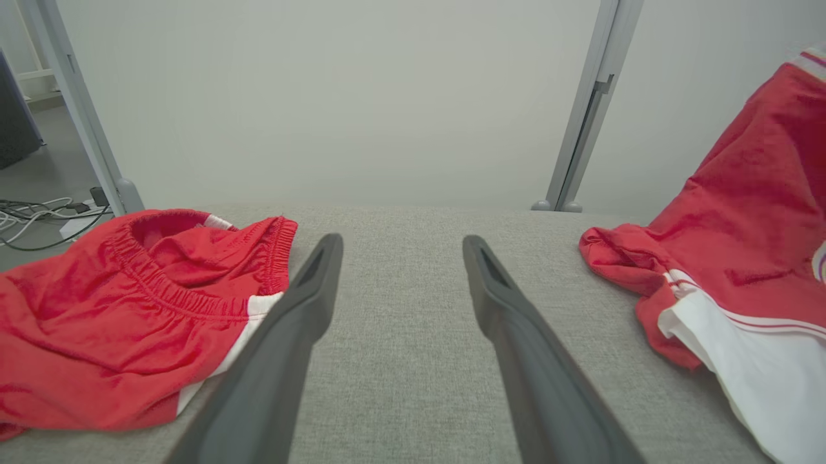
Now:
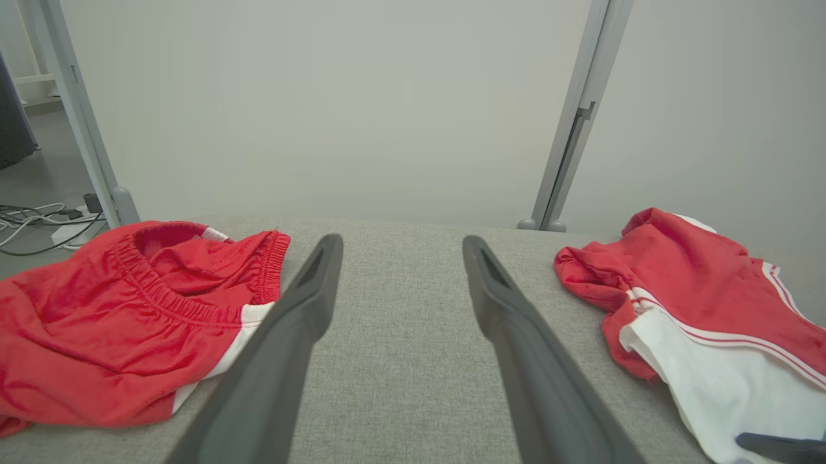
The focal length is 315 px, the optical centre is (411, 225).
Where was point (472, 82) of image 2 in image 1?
[482, 57]
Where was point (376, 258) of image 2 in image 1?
[388, 244]
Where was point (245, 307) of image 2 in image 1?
[252, 298]
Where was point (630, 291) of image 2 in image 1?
[667, 274]
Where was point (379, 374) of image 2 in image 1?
[398, 367]
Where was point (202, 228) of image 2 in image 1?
[204, 216]
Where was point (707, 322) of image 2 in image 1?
[753, 307]
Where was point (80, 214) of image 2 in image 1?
[87, 207]
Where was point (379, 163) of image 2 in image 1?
[387, 146]
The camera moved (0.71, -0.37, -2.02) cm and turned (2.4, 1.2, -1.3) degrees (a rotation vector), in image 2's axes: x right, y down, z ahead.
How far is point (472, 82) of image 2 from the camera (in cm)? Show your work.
Match in image 1: (482, 57)
Lens distortion: small
With the camera's turn undone = (482, 57) rotated by (-2.4, -1.2, 1.3) degrees = (477, 76)
Parallax in y = 76 - 82 = -6 px, too small to triangulate
Estimated depth ~ 58.0 cm
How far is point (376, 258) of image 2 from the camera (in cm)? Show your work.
Match in image 1: (388, 244)
Lens distortion: small
With the camera's turn undone = (388, 244) rotated by (-2.4, -1.2, 1.3) degrees = (381, 257)
Parallax in x = 381 - 376 = 5 px, too small to triangulate
Estimated depth ~ 33.2 cm
